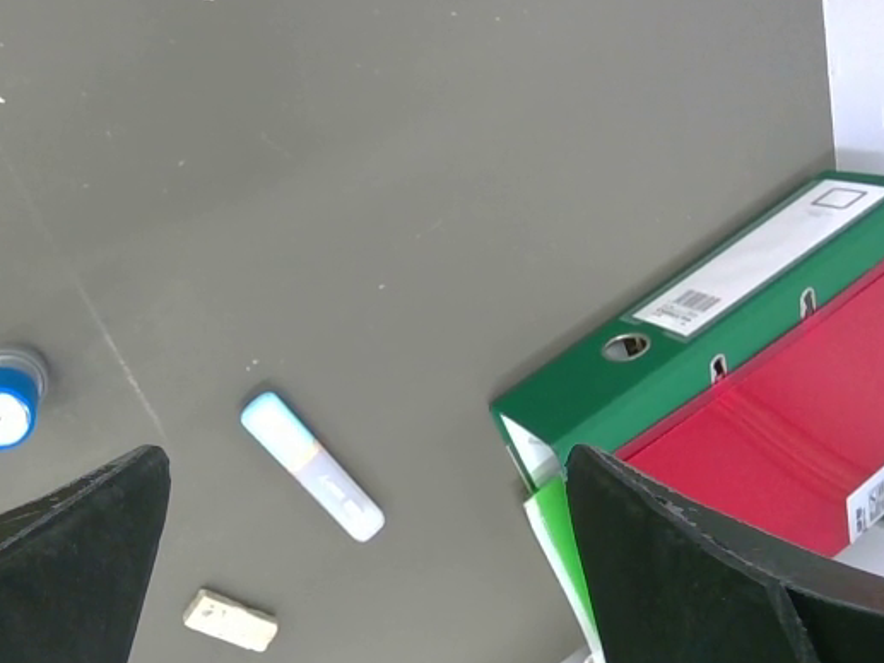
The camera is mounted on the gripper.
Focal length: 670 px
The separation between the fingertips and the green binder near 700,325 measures 33.1 cm.
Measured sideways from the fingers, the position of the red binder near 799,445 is 29.9 cm to the right.
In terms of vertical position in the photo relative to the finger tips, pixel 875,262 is further up.
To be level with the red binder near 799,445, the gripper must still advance 18.0 cm.
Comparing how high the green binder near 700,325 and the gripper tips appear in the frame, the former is higher.
